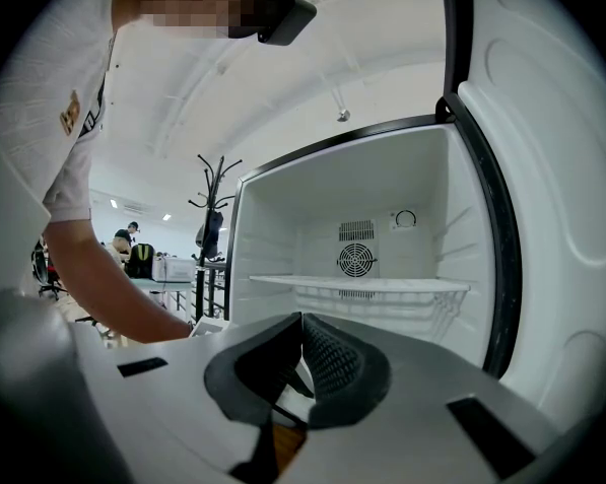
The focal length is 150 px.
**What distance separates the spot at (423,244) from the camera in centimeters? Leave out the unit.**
28.4

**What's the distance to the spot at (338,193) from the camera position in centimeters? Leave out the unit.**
31.8

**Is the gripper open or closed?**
Closed, or nearly so

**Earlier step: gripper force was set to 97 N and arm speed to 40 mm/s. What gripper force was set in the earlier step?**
97 N

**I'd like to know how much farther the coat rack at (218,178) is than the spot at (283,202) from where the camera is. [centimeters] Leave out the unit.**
57.6

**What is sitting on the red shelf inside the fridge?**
The shelf is white, and it looks empty.

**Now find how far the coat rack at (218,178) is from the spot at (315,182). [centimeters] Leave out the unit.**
97.0

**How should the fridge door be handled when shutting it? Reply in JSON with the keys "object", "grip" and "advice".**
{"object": "fridge door", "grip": "push with closed fingers", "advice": "Clear the doorway first, then swing the door gently on its hinge until the seal meets the frame."}

